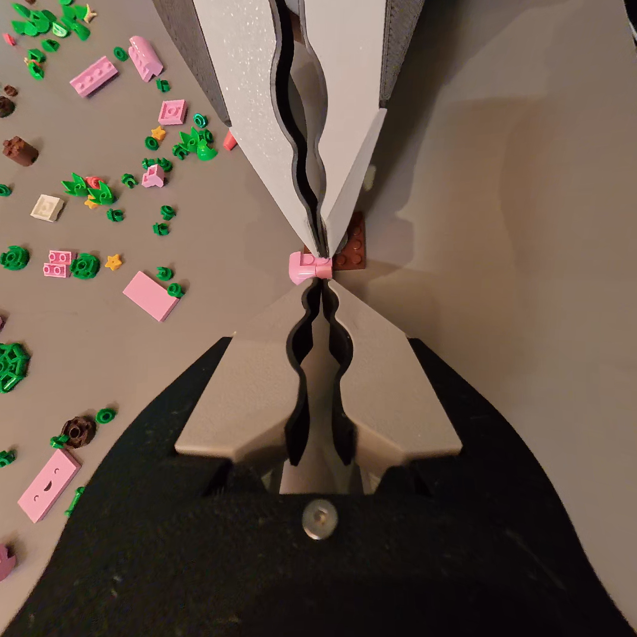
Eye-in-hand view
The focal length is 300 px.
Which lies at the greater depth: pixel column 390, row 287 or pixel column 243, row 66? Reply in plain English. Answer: Farther: pixel column 390, row 287
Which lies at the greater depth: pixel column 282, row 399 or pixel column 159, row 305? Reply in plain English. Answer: Farther: pixel column 159, row 305
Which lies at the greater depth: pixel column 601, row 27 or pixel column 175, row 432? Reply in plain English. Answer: Farther: pixel column 601, row 27
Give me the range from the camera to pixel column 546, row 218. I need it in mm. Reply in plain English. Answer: The camera is 145 mm from pixel column 546, row 218.
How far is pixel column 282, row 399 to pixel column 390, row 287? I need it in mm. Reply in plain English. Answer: Around 95 mm, point to point.
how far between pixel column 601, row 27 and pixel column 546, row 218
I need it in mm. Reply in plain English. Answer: Best guess: 123 mm.
